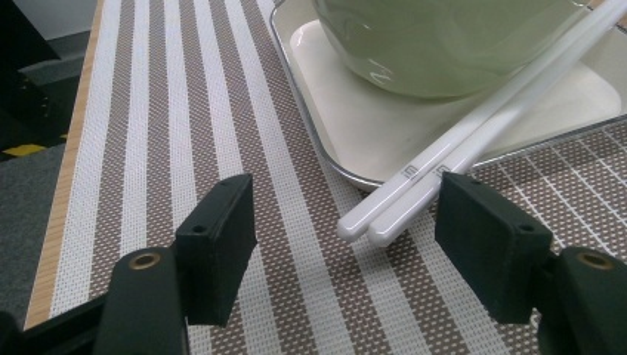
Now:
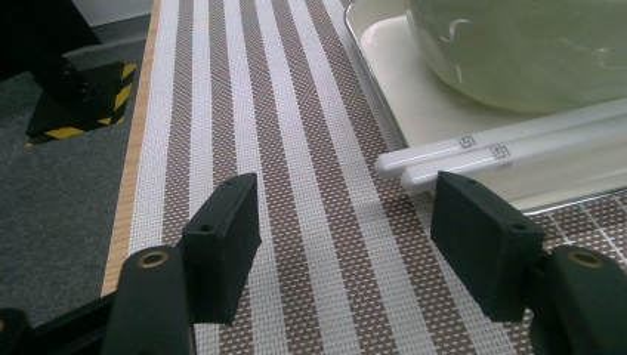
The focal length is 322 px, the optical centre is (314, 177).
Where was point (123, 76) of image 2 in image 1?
hidden
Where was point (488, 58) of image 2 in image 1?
[378, 49]
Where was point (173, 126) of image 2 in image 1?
[110, 129]
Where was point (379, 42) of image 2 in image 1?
[308, 42]
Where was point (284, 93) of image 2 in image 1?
[218, 93]
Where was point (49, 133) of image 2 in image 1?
[7, 151]
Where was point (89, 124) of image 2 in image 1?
[51, 140]
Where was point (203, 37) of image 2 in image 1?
[143, 44]
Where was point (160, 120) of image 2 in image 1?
[97, 124]
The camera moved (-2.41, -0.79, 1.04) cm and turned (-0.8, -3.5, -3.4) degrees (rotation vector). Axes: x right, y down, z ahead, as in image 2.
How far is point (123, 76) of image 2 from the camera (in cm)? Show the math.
In image 1: hidden, so can't triangulate
Depth ≈ 127.5 cm
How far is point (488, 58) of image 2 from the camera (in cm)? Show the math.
In image 1: (378, 49)
Lens distortion: small
Without the rotation = (378, 49) rotated by (0.8, 3.5, 3.4) degrees = (407, 47)
Shift in x = 407 - 488 = -81 px
Pixels from centre = 407 - 314 = 93 px
Depth = (focal length × move right - pixels from centre × move ahead) / shift = (322 × (-2.41) - 93 × 1.04) / (-81) = (-776.02 - 96.72) / (-81) = -872.74 / (-81) = 10.8 cm
